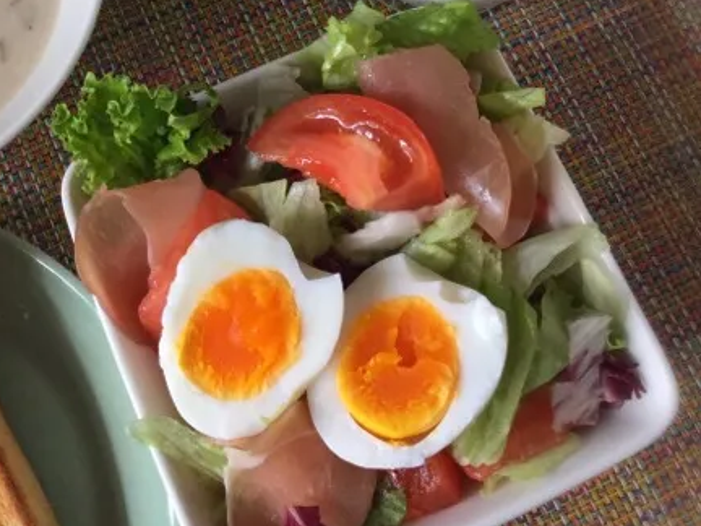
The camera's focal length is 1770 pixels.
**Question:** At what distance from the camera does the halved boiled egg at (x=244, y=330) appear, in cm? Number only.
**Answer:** 46.0

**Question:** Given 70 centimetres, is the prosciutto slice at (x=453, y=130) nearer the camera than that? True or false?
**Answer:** true

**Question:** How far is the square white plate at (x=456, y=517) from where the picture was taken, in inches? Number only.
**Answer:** 18.3

